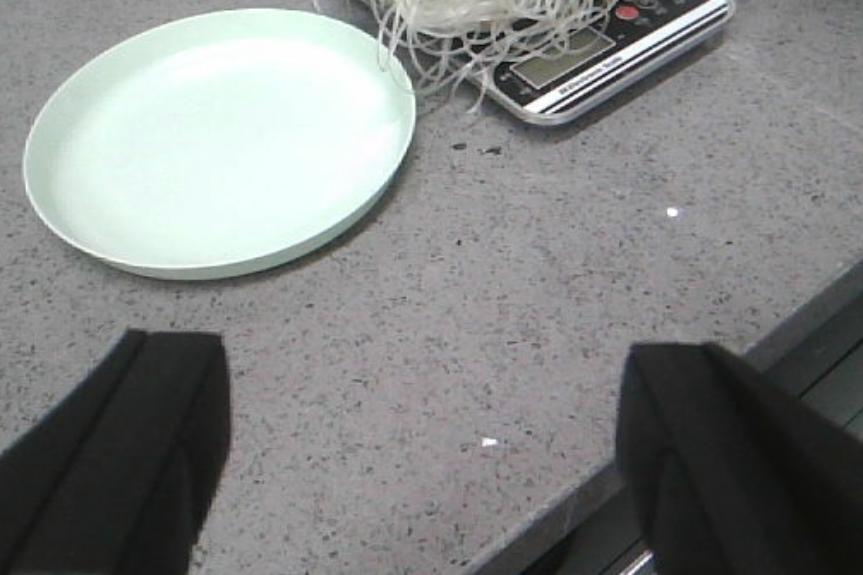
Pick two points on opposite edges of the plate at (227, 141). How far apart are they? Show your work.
Real span ≈ 17.9 cm
Opposite edges: (26, 183), (413, 106)
Span in pixels = √((413 − 26)² + (183 − 106)²) = 395 px
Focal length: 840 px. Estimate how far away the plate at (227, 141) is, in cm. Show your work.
Depth = focal length × real span / span in pixels = 840 × 17.9 / 395 = 38.1 cm
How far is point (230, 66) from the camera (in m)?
0.461
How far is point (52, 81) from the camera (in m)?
0.468
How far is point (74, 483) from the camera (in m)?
0.080
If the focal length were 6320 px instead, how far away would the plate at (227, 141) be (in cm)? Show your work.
Depth = focal length × real span / span in pixels = 6320 × 17.9 / 395 = 286.4 cm
